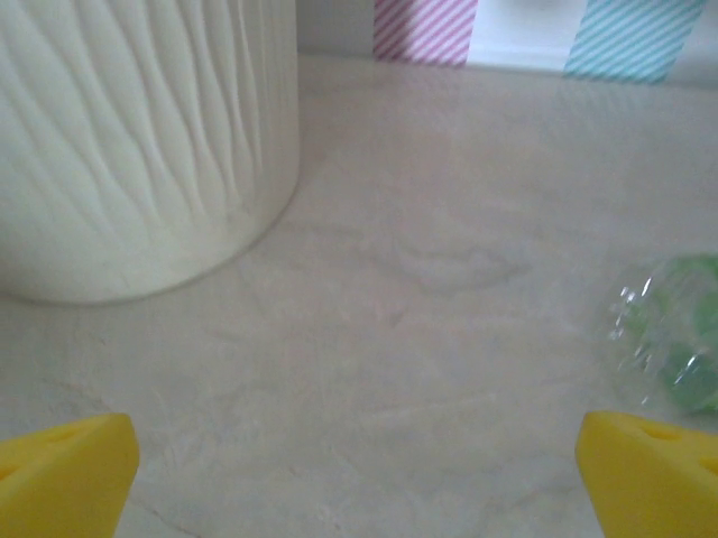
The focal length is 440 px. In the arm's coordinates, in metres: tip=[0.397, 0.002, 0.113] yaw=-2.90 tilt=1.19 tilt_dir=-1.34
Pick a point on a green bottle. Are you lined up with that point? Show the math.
Green bottle: at (673, 336)
Spot straight below the gripper: (349, 535)
Gap right in the image ≈ 0.132 m
Gap up in the image ≈ 0.063 m
Image right, in the arm's axes = (cos(yaw), sin(yaw)) = (cos(-2.90), sin(-2.90)) = (-0.971, -0.239)
Image up, in the arm's axes = (-sin(yaw), cos(yaw)) = (0.239, -0.971)
Move = gap right × image right + gap up × image up = 0.132 × (-0.971, -0.239) + 0.063 × (0.239, -0.971) = (-0.113, -0.093) m
New position = tip + move = (0.397, 0.002) + (-0.113, -0.093) = (0.284, -0.091) m
Length of the move = √((-0.113)² + (-0.093)²) = 0.146 m
Lined up (within 0.02 m)? 0.146 ≥ 0.02, so no
